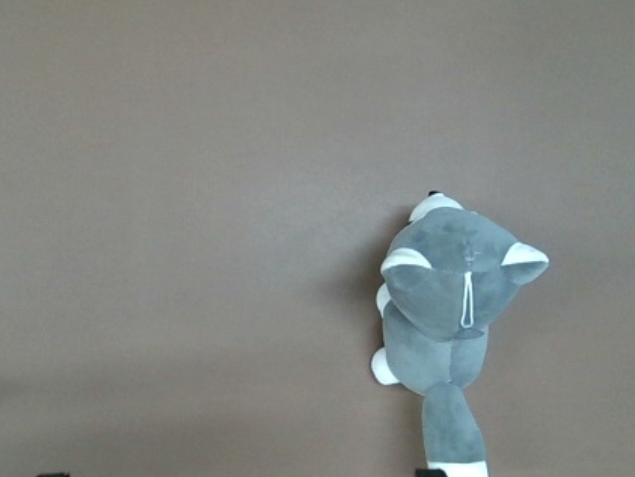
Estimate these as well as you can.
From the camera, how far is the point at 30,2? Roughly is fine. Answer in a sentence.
That's 63 cm.
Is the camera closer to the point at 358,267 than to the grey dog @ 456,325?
no
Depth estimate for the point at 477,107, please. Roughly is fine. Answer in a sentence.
I'd estimate 66 cm.
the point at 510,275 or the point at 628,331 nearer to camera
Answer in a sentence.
The closer one is the point at 510,275.
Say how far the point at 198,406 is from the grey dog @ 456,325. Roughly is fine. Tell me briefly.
Somewhere around 29 cm.
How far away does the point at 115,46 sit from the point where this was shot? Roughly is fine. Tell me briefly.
Roughly 63 cm.
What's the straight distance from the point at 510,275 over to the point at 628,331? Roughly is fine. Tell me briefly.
Just about 25 cm.
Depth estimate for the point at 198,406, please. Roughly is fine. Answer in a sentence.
The point at 198,406 sits about 61 cm away.
